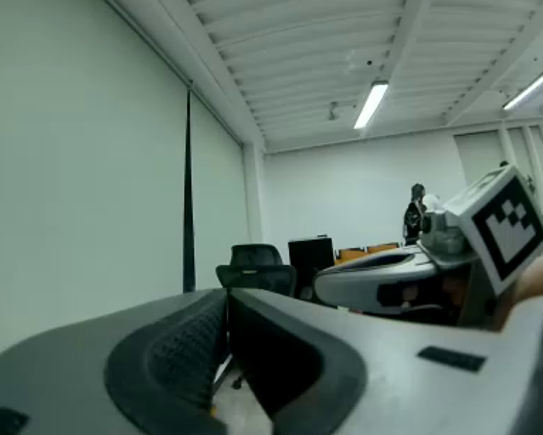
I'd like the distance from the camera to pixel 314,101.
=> 2.97 m
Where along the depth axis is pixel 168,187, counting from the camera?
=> 1.38 m
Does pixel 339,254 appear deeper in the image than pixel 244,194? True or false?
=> true
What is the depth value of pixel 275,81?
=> 2.37 m
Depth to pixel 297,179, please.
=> 4.45 m
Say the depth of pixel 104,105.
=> 0.78 m
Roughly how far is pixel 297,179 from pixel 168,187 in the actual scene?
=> 3.37 m
